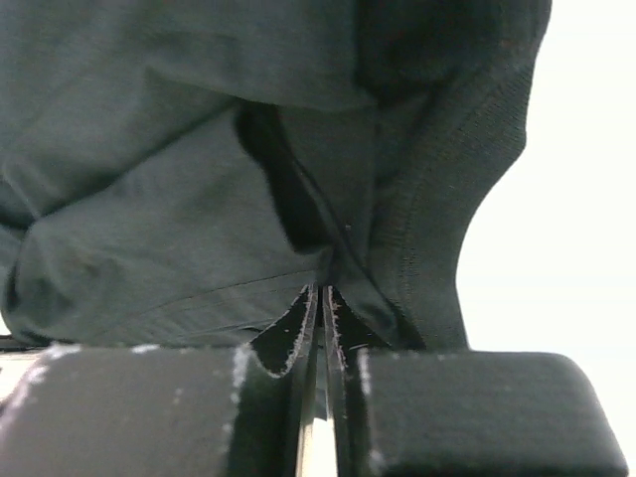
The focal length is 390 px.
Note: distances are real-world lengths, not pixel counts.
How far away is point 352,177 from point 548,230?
75 mm

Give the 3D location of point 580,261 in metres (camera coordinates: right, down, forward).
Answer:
(0.101, 0.006, 0.140)

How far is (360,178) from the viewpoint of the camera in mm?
137

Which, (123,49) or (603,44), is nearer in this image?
(603,44)

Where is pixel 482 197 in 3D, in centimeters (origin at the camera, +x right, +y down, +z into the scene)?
(5.6, -1.6, 12.4)

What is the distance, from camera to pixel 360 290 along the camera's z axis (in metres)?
0.16

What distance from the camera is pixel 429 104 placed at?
112 mm

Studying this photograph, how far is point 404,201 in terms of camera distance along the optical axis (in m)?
0.14

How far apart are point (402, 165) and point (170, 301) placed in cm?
15.5

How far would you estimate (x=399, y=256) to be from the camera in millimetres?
148

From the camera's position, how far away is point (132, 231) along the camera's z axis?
0.620ft

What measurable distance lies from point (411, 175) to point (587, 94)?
0.06m

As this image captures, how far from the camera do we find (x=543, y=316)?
16.1 cm

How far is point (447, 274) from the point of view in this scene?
5.91 inches

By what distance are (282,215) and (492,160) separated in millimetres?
79

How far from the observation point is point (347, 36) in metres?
0.10

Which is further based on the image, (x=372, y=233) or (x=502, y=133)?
(x=372, y=233)

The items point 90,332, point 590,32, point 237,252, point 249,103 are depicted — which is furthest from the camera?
point 90,332

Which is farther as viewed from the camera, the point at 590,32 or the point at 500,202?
the point at 500,202

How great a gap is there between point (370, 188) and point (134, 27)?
0.10m

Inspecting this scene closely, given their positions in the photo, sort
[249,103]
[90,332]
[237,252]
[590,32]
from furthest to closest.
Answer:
[90,332] > [237,252] > [249,103] > [590,32]

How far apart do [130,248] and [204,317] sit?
5.4 centimetres

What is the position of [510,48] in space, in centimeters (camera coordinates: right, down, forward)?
(4.9, -4.9, 9.1)
